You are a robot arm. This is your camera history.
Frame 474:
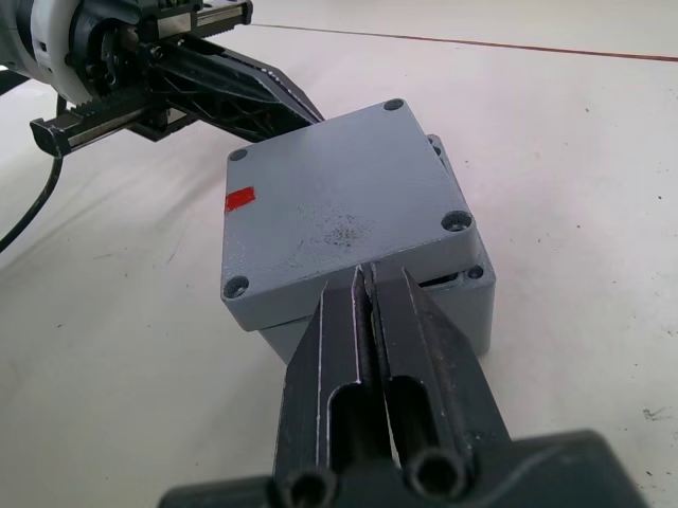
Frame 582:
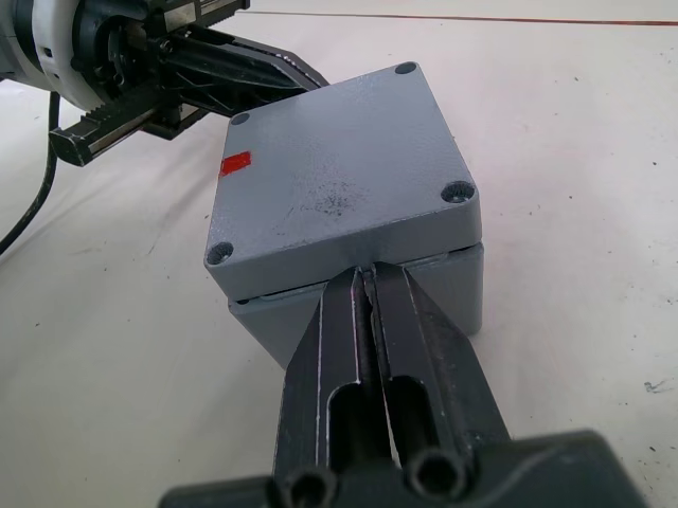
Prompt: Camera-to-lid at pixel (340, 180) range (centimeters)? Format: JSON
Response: {"result_cm": 10.9}

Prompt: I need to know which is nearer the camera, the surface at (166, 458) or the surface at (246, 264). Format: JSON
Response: {"result": "surface at (246, 264)"}

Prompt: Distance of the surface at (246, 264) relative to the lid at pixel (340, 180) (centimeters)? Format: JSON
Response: {"result_cm": 3.3}

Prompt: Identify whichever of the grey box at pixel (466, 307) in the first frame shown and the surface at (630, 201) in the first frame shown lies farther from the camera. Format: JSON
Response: {"result": "surface at (630, 201) in the first frame shown"}

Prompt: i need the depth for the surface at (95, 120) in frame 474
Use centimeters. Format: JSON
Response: {"result_cm": 14.6}

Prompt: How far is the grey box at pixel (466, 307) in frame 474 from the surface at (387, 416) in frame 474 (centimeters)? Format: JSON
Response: {"result_cm": 5.8}

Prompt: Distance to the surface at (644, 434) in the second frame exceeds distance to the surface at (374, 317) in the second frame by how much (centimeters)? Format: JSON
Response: {"result_cm": 3.0}

